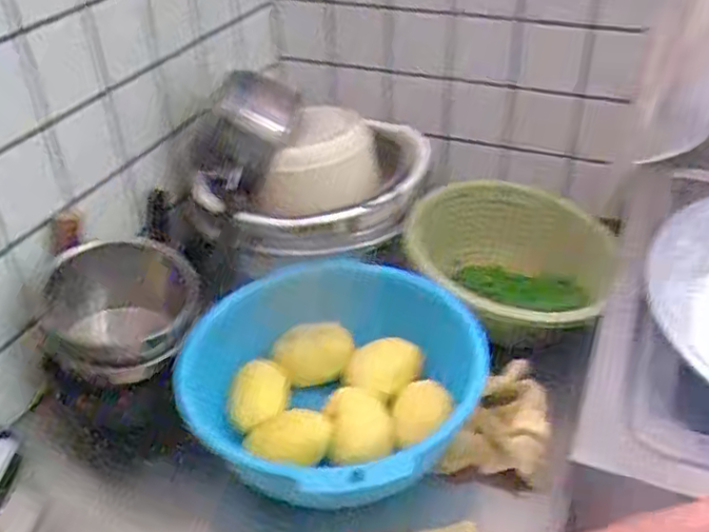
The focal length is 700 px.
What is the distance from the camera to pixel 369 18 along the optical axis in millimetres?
1026

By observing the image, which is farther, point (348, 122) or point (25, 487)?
point (348, 122)

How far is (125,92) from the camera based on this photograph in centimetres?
89.0

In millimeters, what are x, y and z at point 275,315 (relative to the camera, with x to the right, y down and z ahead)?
(-95, 59, 844)

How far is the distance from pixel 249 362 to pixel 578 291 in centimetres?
43.4

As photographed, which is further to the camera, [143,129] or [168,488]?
[143,129]

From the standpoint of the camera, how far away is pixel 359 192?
946 millimetres

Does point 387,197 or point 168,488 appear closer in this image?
point 168,488

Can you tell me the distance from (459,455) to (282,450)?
0.621 feet

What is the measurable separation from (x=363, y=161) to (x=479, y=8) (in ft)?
1.161

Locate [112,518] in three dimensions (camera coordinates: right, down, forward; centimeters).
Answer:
(-27.6, 28.8, 80.3)

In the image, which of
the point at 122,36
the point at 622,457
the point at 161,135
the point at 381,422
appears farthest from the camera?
the point at 161,135

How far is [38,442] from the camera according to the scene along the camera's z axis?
774mm

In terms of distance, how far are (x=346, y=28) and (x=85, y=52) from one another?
0.462 m

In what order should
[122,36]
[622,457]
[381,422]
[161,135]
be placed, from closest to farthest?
[622,457] → [381,422] → [122,36] → [161,135]

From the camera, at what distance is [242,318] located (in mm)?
833

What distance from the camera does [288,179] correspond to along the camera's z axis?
93.2 cm

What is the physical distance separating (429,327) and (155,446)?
343mm

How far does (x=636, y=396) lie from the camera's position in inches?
25.65

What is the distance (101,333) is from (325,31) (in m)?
0.645

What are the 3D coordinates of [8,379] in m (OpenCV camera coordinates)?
(-0.375, 0.124, 0.765)

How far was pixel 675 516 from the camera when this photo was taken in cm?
37.2

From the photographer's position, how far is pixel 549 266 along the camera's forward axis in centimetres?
109.2
